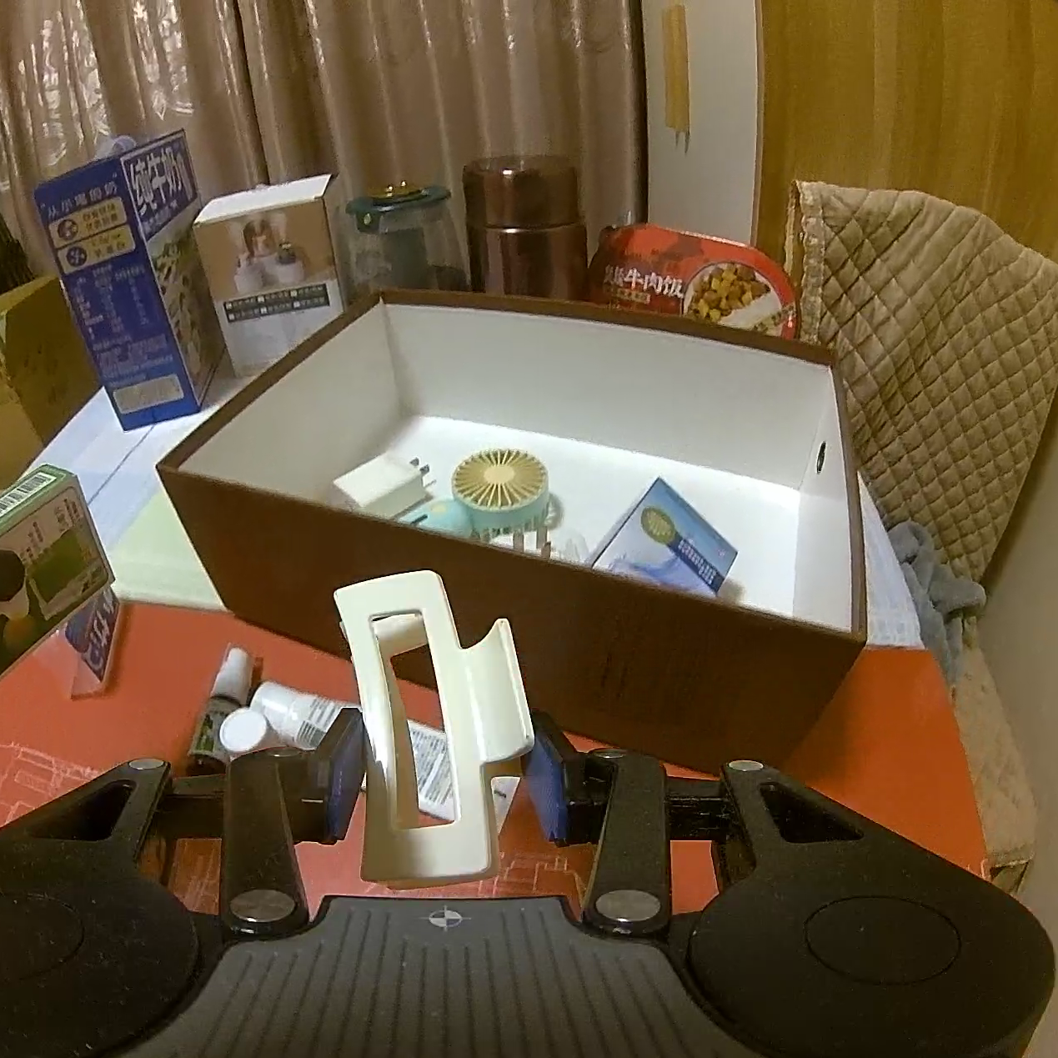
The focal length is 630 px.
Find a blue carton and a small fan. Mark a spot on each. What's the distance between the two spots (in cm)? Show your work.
Blue carton: pixel (665, 544), depth ≈ 31.3 cm
Small fan: pixel (498, 483), depth ≈ 39.0 cm
Difference in the image plane ≈ 9.1 cm
Depth difference = 39.0 - 31.3 = 7.7 cm
Total distance = √(difference in the image plane² + depth difference²) = √(9.1² + 7.7²) = 11.9 cm
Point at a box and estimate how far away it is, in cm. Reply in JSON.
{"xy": [119, 216], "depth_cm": 42.1}
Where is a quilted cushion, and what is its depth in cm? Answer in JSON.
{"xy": [944, 321], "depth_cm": 47.5}
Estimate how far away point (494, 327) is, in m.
0.43
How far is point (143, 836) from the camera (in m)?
0.07
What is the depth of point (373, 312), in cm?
45.0
